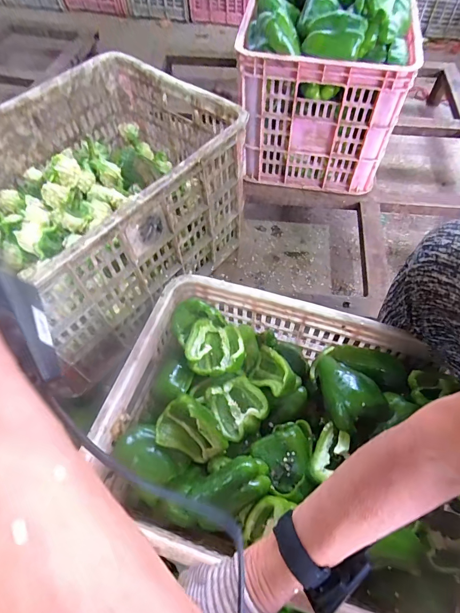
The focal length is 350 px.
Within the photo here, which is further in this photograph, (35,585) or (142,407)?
(142,407)

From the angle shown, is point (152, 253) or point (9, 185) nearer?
point (152, 253)

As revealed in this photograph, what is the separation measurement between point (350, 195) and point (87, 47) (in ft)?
3.729

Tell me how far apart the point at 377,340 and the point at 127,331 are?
43.9 cm

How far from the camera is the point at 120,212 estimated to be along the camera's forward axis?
1.605 ft

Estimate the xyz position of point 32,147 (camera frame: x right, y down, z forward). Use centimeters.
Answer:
(-36.0, -28.9, 68.8)

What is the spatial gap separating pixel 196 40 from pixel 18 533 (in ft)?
6.186

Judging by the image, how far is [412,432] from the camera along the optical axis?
0.859 ft

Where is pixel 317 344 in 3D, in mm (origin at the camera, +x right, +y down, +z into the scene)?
(153, 67, 598)

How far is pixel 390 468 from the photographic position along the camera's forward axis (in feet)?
0.877

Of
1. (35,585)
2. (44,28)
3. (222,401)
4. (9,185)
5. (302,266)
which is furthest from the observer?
(44,28)

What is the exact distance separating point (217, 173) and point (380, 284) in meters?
0.414

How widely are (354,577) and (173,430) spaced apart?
264 mm

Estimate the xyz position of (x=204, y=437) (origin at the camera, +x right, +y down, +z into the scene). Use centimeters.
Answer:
(-3.3, 17.9, 47.0)

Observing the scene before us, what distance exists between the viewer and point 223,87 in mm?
1345

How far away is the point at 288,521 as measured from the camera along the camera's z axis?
31.7cm

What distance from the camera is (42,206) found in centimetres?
64.1

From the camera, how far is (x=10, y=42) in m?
1.354

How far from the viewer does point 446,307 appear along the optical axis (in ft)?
1.214

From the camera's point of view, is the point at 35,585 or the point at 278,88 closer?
the point at 35,585

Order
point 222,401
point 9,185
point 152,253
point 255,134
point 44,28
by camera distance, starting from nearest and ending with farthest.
1. point 222,401
2. point 152,253
3. point 9,185
4. point 255,134
5. point 44,28

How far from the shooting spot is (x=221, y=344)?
564mm

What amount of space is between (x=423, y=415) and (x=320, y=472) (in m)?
0.218
